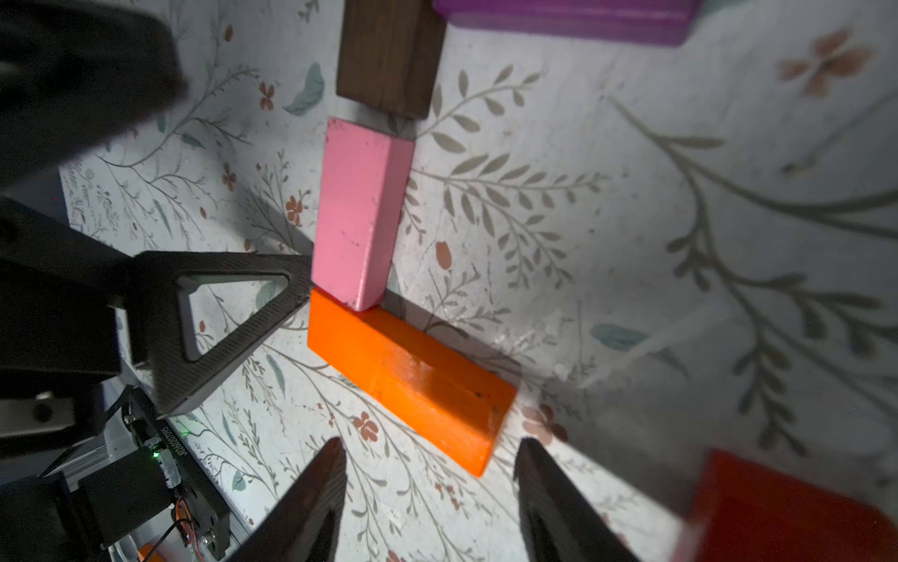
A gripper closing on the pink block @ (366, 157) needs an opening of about 0.031 m.
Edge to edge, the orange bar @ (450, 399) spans 0.031 m.
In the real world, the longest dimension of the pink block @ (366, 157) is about 0.060 m.
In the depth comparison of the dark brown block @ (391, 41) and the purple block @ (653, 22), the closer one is the purple block.
